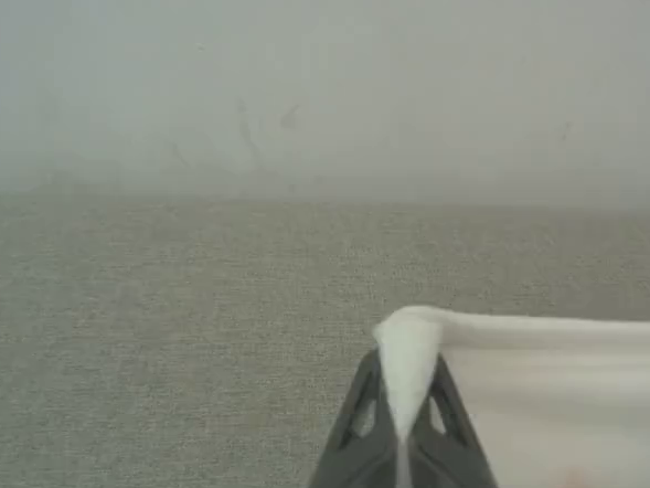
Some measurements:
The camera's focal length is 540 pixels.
<question>Distance of point (x=311, y=66) from the lens, in cm?</question>
<answer>42.8</answer>
<question>Can you tell how far point (x=45, y=202) is from the camera, in cm?</question>
<answer>36.4</answer>
<question>Checking: how far is point (x=73, y=102) from my camera right now, in cm?</question>
<answer>46.2</answer>
<question>Guess how far point (x=109, y=75) is from the lens. Report lengths in cm.</question>
<answer>44.5</answer>
<question>Point (x=109, y=75) to point (x=46, y=27), how far, in cm?</question>
<answer>4.8</answer>
<question>what is distance between point (x=41, y=130) and point (x=350, y=341)
Report lengths in cm.</question>
<answer>35.3</answer>
